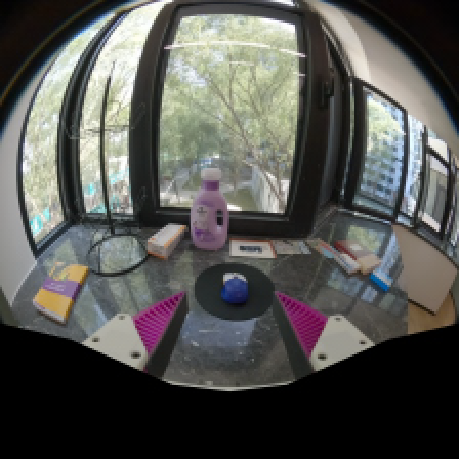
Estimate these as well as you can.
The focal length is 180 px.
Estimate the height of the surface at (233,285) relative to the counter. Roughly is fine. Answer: About 5 cm
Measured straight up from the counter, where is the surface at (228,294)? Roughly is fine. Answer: About 3 cm
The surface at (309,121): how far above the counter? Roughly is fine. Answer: About 48 cm
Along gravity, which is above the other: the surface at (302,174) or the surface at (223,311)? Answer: The surface at (302,174)
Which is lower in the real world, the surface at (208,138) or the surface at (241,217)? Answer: The surface at (241,217)
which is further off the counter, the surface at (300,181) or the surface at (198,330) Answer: The surface at (300,181)
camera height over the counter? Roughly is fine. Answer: About 35 cm
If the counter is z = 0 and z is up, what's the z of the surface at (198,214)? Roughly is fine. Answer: About 13 cm
